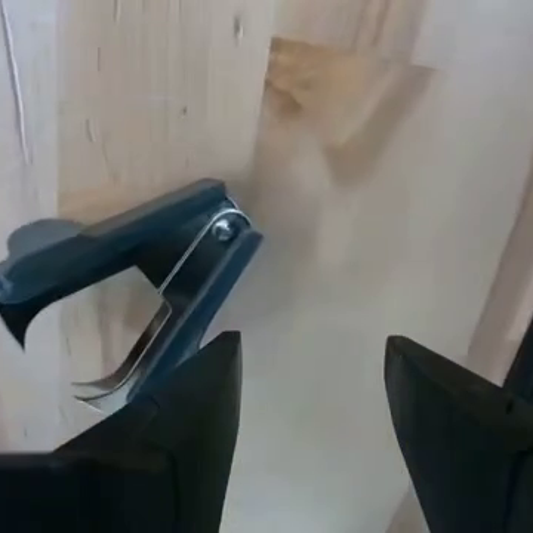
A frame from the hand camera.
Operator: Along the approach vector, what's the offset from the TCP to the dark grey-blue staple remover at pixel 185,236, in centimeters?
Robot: around 1.3 cm
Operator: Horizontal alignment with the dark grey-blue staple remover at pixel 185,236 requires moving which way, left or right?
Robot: left
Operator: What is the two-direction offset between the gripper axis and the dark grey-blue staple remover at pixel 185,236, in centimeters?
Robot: left: 3.0 cm and up: 2.4 cm
